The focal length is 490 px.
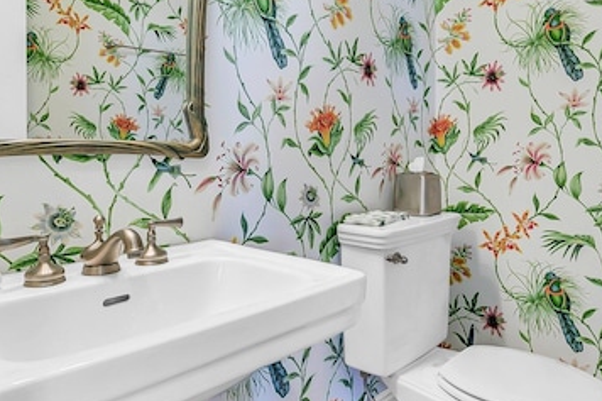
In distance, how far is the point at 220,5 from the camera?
121cm

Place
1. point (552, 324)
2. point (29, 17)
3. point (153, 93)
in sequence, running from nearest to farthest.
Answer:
point (29, 17)
point (153, 93)
point (552, 324)

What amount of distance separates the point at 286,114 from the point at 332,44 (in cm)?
31

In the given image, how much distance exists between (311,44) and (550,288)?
118 cm

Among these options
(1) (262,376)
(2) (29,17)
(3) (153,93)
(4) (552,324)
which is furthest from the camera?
(4) (552,324)

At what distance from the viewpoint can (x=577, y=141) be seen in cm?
160

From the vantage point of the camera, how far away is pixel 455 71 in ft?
6.18

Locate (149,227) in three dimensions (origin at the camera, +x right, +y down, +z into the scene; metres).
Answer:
(-0.31, 0.05, 1.03)

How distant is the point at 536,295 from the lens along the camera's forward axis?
1.73 m

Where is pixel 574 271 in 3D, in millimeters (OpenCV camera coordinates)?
(938, 240, 1647)

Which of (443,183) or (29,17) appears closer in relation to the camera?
(29,17)

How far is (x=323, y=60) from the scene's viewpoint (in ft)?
4.87

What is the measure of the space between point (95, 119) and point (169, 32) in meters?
0.27

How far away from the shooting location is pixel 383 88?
1707 mm

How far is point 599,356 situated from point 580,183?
577 millimetres

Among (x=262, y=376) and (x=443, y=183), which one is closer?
(x=262, y=376)

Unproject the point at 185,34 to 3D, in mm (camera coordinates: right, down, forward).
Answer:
(-274, -396, 1141)

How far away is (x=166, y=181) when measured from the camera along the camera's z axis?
1142 millimetres

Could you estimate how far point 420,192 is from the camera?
1.66 meters

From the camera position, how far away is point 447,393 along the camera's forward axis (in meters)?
1.36

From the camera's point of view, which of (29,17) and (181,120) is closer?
(29,17)

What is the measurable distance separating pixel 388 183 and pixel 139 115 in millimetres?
976

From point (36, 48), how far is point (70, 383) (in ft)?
2.16
